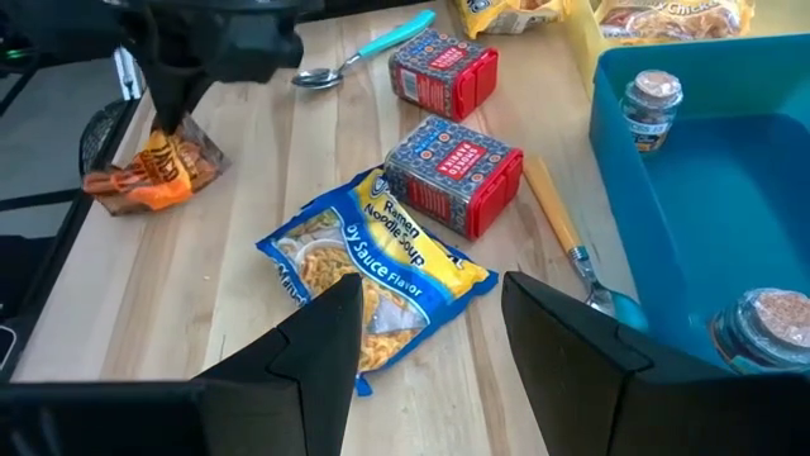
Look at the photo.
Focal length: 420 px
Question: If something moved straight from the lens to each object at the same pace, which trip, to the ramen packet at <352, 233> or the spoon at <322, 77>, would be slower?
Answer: the spoon

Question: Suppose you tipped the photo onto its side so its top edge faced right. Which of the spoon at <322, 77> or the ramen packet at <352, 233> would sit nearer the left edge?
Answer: the ramen packet

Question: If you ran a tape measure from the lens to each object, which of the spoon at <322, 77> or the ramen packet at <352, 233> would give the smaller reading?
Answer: the ramen packet

